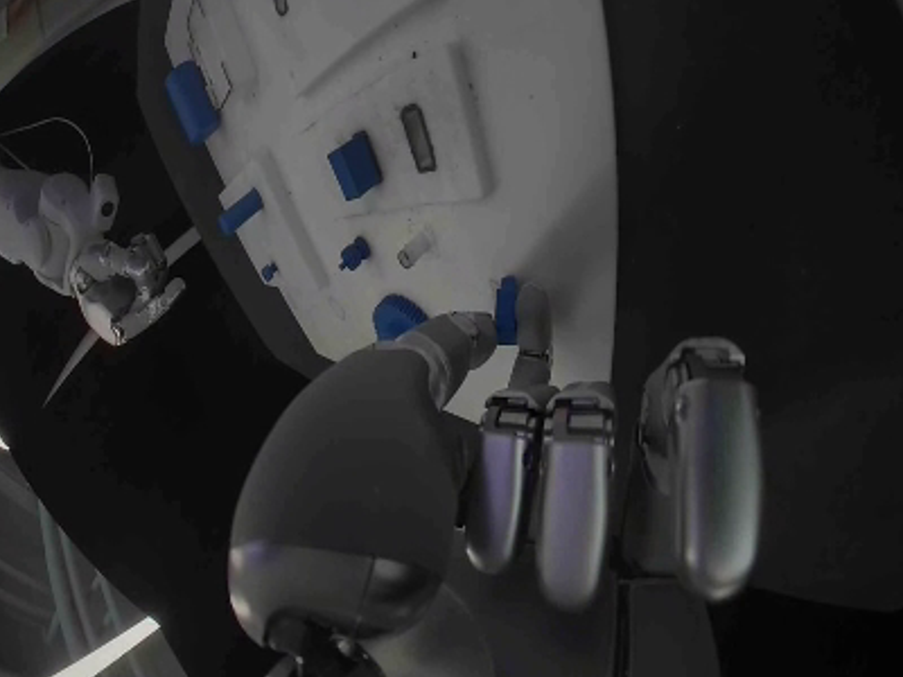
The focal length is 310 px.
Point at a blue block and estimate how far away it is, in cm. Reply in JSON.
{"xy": [355, 168], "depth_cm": 12.9}
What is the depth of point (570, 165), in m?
0.098
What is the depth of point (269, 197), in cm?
20.9
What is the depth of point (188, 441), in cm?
106.7
